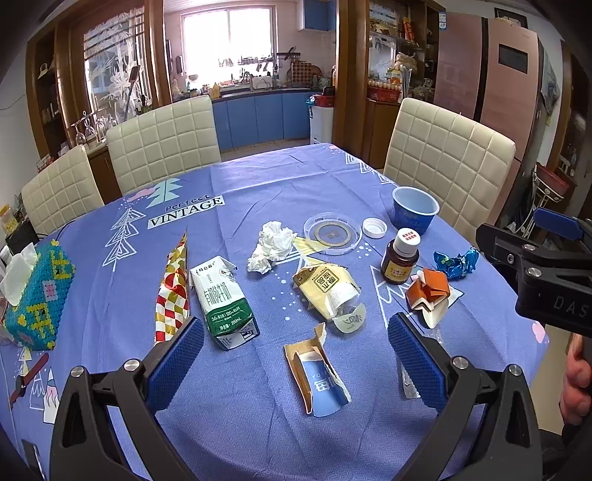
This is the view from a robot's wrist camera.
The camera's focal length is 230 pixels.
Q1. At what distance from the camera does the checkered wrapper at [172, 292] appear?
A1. I'd say 23.7 centimetres.

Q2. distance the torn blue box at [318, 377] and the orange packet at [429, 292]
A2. Just about 16.4 centimetres.

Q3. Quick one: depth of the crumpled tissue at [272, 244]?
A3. Somewhere near 31.3 centimetres.

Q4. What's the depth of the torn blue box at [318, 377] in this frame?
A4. The torn blue box at [318, 377] sits about 20.0 centimetres away.

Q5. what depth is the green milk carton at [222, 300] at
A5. Close to 22.5 centimetres.

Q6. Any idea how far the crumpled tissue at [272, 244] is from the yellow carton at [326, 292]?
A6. approx 10.9 centimetres

